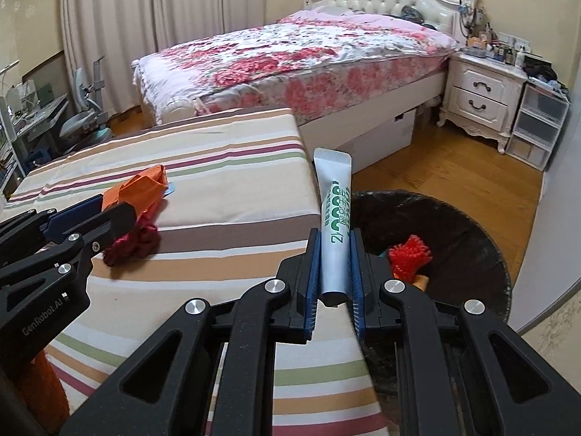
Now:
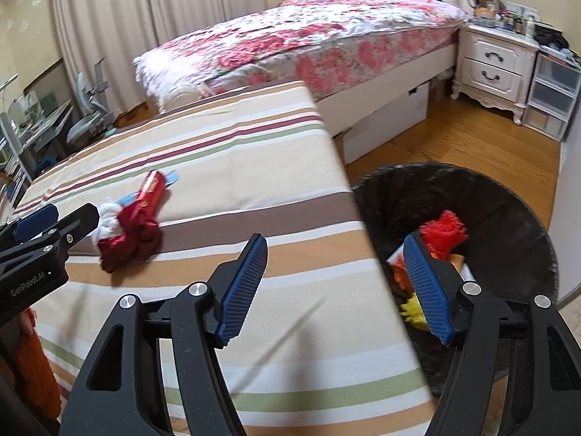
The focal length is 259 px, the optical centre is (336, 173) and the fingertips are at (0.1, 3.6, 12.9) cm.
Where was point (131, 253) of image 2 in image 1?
[131, 251]
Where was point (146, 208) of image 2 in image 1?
[147, 214]
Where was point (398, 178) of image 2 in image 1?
[368, 204]
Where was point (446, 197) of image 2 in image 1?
[412, 223]
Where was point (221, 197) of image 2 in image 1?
[212, 210]
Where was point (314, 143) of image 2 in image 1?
[294, 170]
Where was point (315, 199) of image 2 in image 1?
[291, 218]
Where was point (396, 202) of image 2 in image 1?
[365, 225]
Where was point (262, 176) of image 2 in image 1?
[248, 195]
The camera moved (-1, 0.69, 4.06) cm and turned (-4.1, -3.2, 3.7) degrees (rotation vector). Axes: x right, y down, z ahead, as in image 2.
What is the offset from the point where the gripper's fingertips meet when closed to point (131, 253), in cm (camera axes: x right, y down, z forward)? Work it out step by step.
Match in image 1: (131, 251)
Lens distortion: too large to triangulate
Depth by eye ~ 15.4 cm
Right of the camera ~ -16.7 cm
Down from the camera ~ 6.5 cm
From the fingertips = (right, down, depth) - fingertips = (-16.7, 6.5, 15.4) - (0.1, 3.6, 12.9) = (-16.8, 2.9, 2.5) cm
Would the fingertips close on that exact spot? no
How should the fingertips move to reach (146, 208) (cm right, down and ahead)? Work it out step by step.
Match in image 1: (147, 214)
Lens distortion: too large to triangulate
Depth by eye ~ 18.5 cm
Right of the camera ~ -17.0 cm
Down from the camera ~ 3.2 cm
From the fingertips = (right, down, depth) - fingertips = (-17.0, 3.2, 18.5) - (0.1, 3.6, 12.9) = (-17.1, -0.4, 5.6) cm
Would the fingertips close on that exact spot? no
